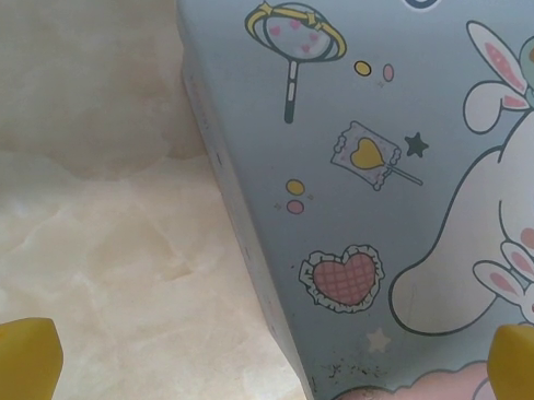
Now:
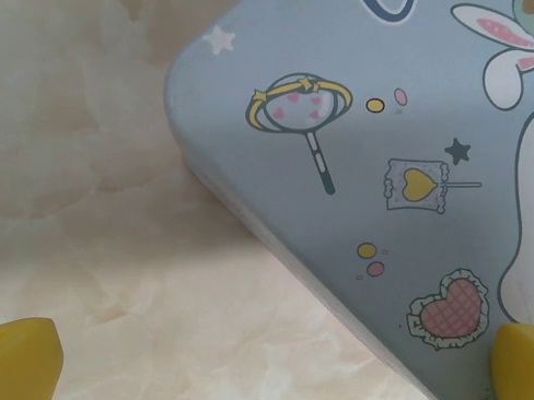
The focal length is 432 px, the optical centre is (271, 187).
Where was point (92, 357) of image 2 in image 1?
[161, 310]
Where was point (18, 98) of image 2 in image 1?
[94, 65]
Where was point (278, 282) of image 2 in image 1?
hidden
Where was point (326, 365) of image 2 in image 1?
hidden
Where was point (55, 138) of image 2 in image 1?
[129, 105]
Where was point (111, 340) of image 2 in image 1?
[178, 295]
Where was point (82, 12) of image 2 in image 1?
out of view
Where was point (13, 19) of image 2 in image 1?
out of view
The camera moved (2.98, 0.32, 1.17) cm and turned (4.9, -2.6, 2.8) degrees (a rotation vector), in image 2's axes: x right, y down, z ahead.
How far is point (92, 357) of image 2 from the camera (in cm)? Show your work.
Match in image 1: (161, 310)
Lens distortion: small
Corrected for the turn = (161, 310) rotated by (-4.9, 2.6, -2.8) degrees = (186, 354)
Disparity in x = 186 - 92 = 94 px
Pixels from centre = 186 - 271 = -85 px
Depth = (focal length * move right - pixels from centre * move ahead) / disparity = (432 * 2.98 - (-85) * 1.17) / 94 = (1287.36 - (-99.45)) / 94 = 1386.81 / 94 = 14.8 cm
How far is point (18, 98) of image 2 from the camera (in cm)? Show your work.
Match in image 1: (94, 65)
Lens distortion: small
Corrected for the turn = (94, 65) rotated by (-4.9, 2.6, -2.8) degrees = (115, 114)
Disparity in x = 115 - 18 = 97 px
Pixels from centre = 115 - 271 = -156 px
Depth = (focal length * move right - pixels from centre * move ahead) / disparity = (432 * 2.98 - (-156) * 1.17) / 97 = (1287.36 - (-182.52)) / 97 = 1469.88 / 97 = 15.2 cm
